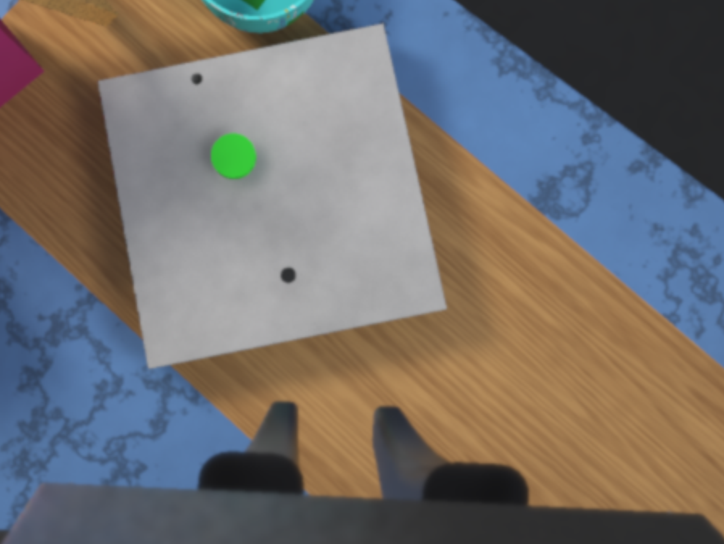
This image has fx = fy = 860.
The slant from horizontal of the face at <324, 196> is 0 deg.
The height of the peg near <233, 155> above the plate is 0.3 inches.
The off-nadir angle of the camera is 5 deg.
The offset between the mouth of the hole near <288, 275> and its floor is 0.5 inches.
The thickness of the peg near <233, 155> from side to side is 1.0 inches.
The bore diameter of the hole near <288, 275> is 0.4 inches.
